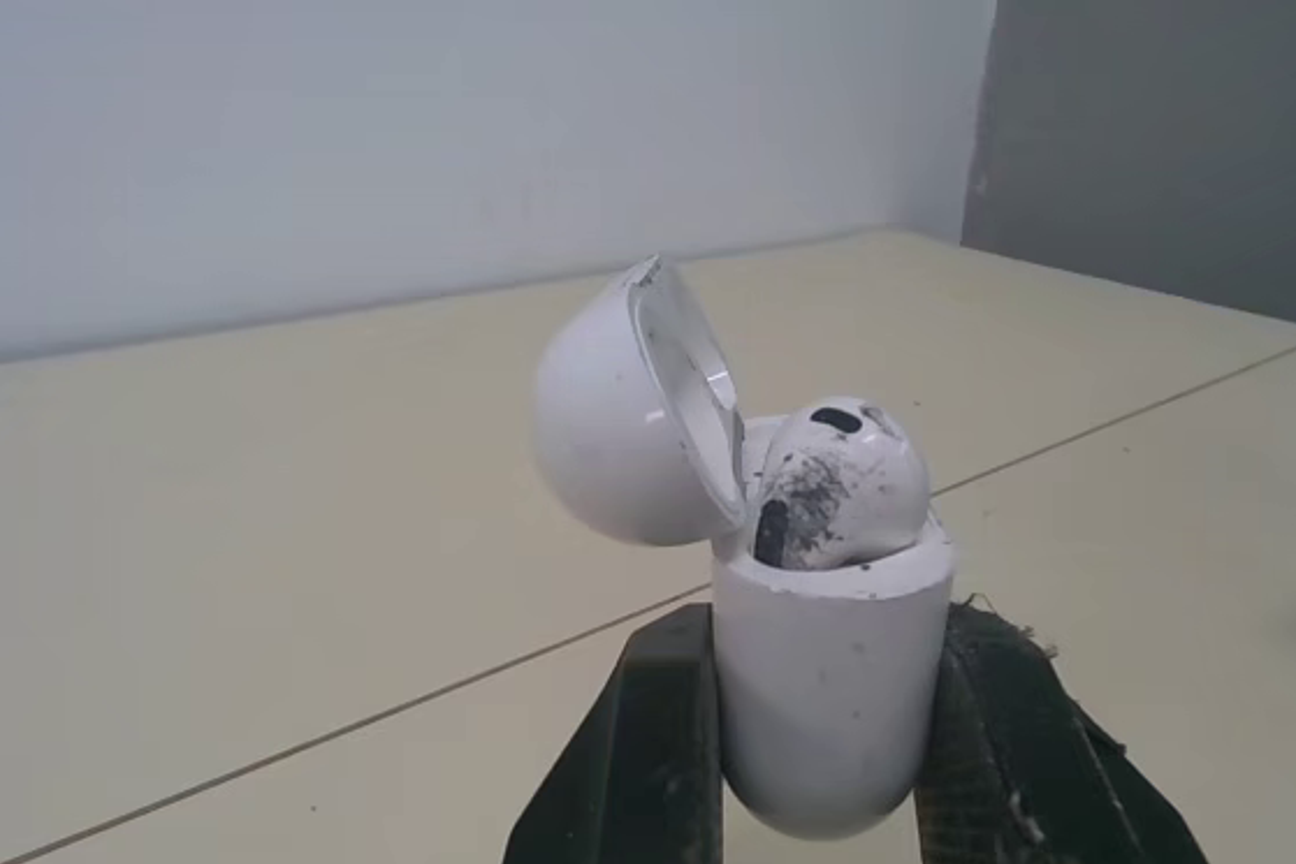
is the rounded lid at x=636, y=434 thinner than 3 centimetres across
Yes

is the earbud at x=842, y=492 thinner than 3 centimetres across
Yes

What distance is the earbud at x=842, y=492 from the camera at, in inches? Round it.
About 3 inches

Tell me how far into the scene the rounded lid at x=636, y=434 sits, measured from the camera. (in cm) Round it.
About 7 centimetres

